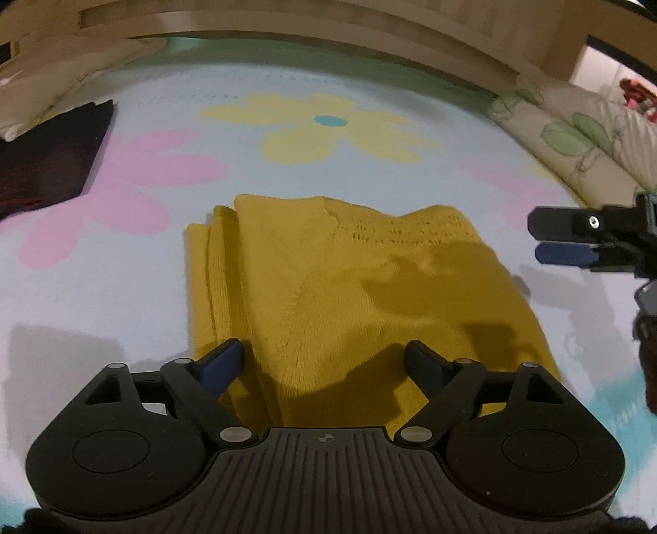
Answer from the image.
Which is closer: the spot at pixel (177, 171), the yellow knit garment at (349, 288)? Use a full sentence.
In the comparison between the spot at pixel (177, 171) and the yellow knit garment at (349, 288), the closer to the camera is the yellow knit garment at (349, 288).
Where in the image do you see the flowered blanket, and how far from the camera (in m)?
(123, 288), 0.159 meters
